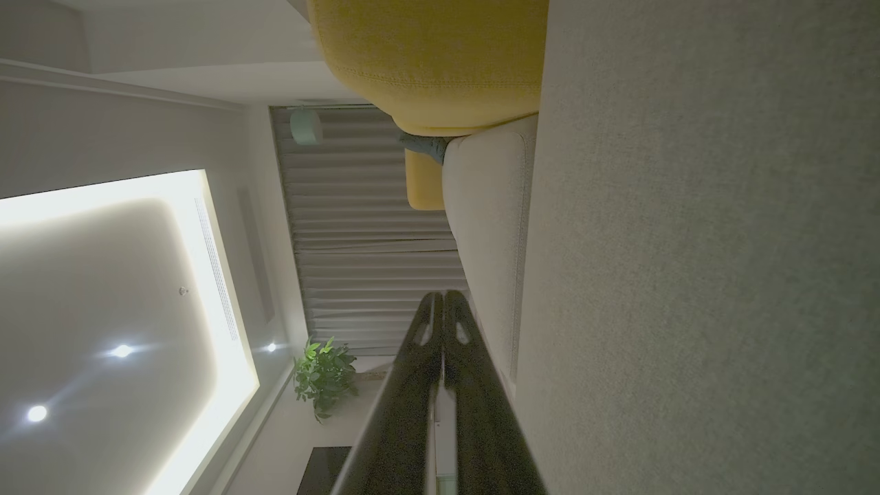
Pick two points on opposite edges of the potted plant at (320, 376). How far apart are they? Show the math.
Actual size ≈ 73.5 cm
Edges: (296, 397), (349, 353)
Apparent size = √((349 − 296)² + (397 − 353)²) = 69 px
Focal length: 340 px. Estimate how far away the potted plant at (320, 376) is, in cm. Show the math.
Distance from the camera = focal length × actual size / apparent size = 340 × 73.5 / 69 = 362.2 cm
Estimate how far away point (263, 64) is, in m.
1.619
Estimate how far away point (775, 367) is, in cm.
11.6
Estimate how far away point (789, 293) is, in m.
0.111
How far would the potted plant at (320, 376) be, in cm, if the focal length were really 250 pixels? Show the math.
Distance from the camera = focal length × actual size / apparent size = 250 × 73.5 / 69 = 266.3 cm
